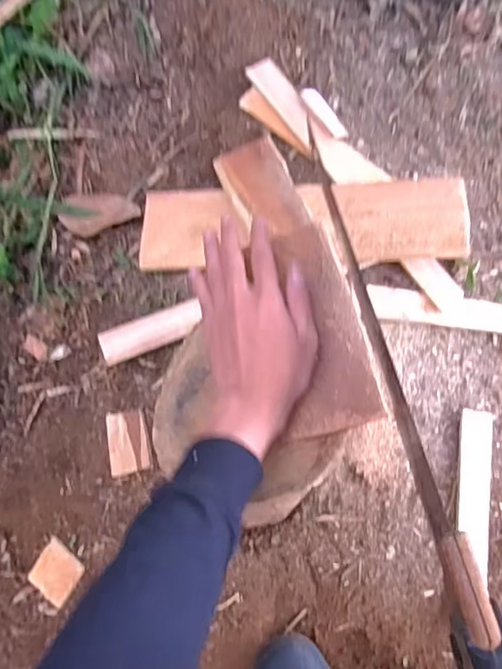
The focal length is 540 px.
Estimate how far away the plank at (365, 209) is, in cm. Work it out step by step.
Opposite edges: (141, 238), (470, 221)
Real size ≈ 40.6 cm
Size in pixels = √((470 - 141)² + (238 - 221)²) = 329 px
Distance = focal length · real size / size in pixels = 540 · 40.6 / 329 = 66.6 cm
